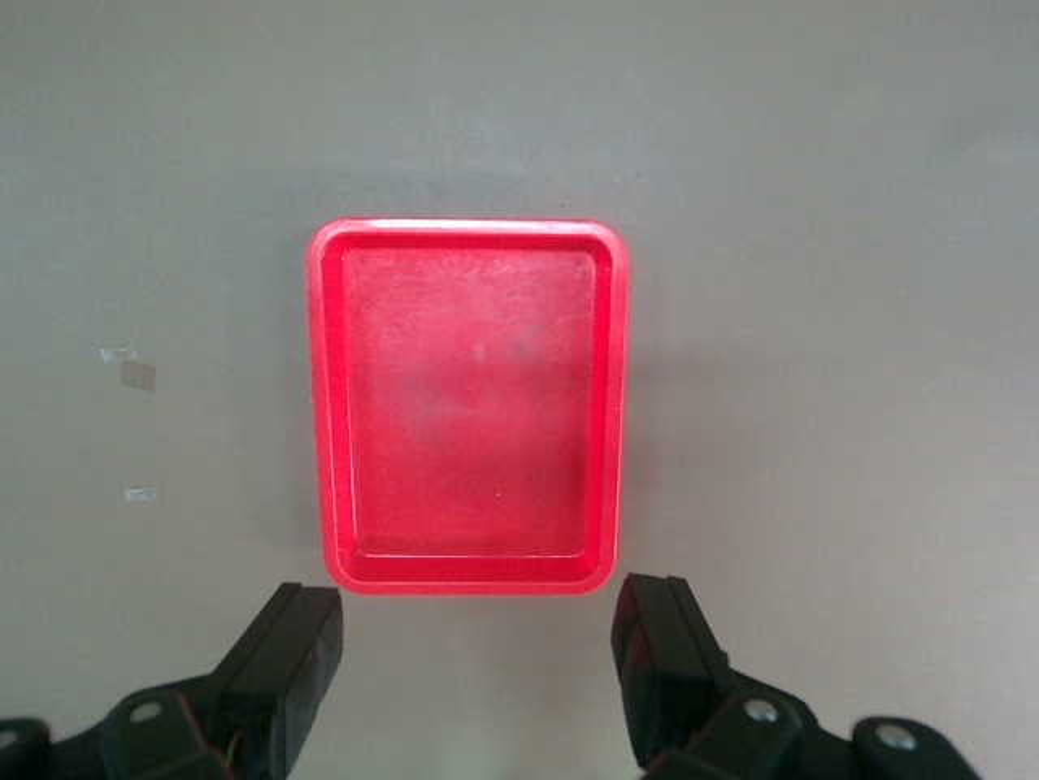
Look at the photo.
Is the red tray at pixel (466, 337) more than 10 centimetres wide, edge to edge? yes
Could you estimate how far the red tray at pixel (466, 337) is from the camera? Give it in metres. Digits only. 0.55
